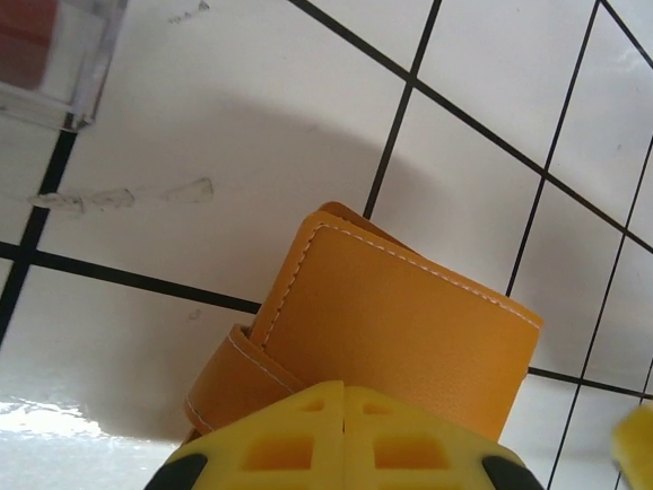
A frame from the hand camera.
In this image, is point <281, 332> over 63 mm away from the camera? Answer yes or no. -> yes
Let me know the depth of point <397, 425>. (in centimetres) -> around 7.3 cm
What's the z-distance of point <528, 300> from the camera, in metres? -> around 0.233 m
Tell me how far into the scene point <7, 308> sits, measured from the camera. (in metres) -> around 0.115 m
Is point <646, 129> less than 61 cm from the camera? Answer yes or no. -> yes
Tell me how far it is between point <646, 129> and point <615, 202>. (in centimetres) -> around 5.5 cm
